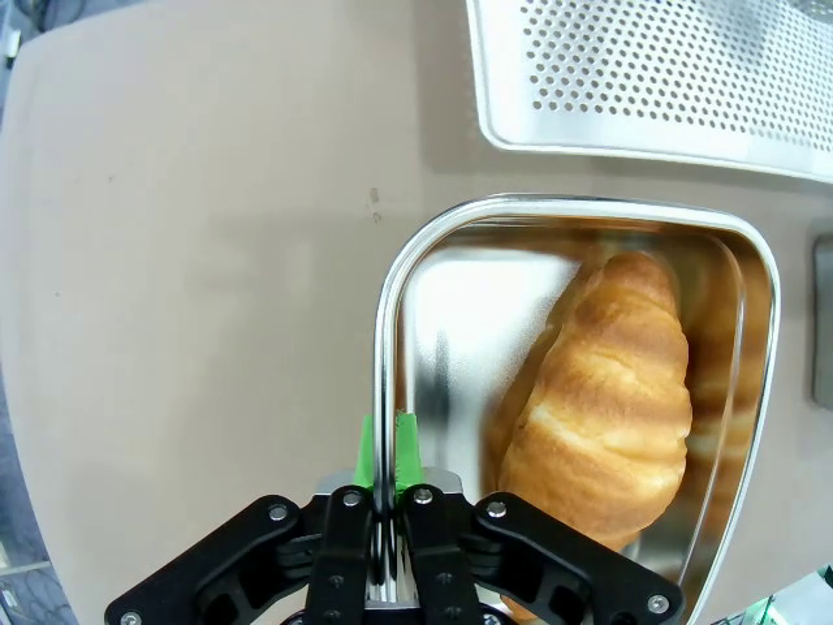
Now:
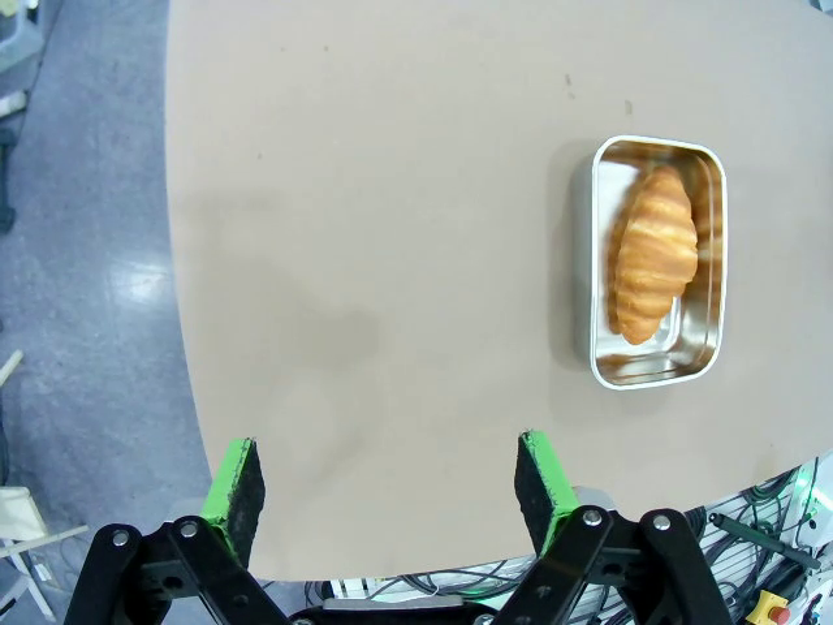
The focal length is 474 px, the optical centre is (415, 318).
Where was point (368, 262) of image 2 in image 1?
[149, 410]
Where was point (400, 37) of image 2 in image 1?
[179, 159]
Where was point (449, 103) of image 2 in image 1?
[224, 237]
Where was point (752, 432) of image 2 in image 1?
hidden
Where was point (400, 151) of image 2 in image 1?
[173, 295]
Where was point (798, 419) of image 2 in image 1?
[721, 578]
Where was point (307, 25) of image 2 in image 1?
[98, 151]
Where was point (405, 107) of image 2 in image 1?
[179, 244]
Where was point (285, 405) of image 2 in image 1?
[98, 529]
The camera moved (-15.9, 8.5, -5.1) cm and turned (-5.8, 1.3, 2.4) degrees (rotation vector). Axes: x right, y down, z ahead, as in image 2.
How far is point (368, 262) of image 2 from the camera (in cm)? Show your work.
Same point in image 1: (149, 410)
Lens distortion: too large to triangulate
Depth ~ 34.8 cm
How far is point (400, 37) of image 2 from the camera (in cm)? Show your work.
Same point in image 1: (179, 159)
Lens distortion: too large to triangulate
Depth ~ 31.6 cm
